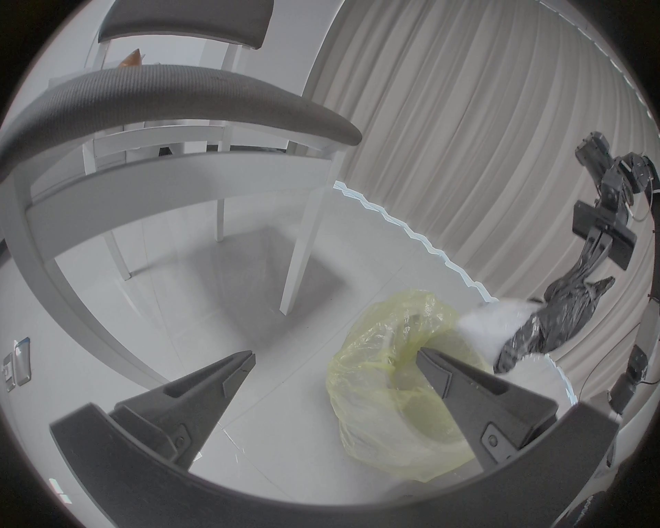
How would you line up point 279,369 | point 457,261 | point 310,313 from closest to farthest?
point 279,369
point 310,313
point 457,261

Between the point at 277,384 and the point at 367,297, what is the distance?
41.6 centimetres

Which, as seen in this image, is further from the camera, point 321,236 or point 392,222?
point 392,222

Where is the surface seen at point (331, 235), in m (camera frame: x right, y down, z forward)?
(0.002, -0.142, 0.869)

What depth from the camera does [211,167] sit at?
0.107 m

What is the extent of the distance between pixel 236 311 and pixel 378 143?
1.527 metres

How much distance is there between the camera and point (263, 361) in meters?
0.362

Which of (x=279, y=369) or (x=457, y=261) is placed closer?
(x=279, y=369)

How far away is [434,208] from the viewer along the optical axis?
115.4 cm

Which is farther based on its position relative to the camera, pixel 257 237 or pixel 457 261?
pixel 457 261

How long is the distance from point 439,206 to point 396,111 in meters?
0.824

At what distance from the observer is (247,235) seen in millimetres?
658

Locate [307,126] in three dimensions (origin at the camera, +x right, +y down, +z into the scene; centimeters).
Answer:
(-2.1, -12.7, 13.7)

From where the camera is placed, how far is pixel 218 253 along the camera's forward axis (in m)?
0.543

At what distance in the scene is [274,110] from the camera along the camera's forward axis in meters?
0.102

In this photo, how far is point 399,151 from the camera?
3.819ft

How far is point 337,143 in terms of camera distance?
214mm

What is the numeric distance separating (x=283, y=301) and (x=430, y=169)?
1332 mm

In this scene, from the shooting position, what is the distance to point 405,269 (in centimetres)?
88.3

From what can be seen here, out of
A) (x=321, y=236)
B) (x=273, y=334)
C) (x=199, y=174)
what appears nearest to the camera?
(x=199, y=174)

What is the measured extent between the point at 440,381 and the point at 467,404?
0.059ft

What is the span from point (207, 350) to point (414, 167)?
1494mm

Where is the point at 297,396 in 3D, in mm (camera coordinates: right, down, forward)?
(-72, 286, 330)
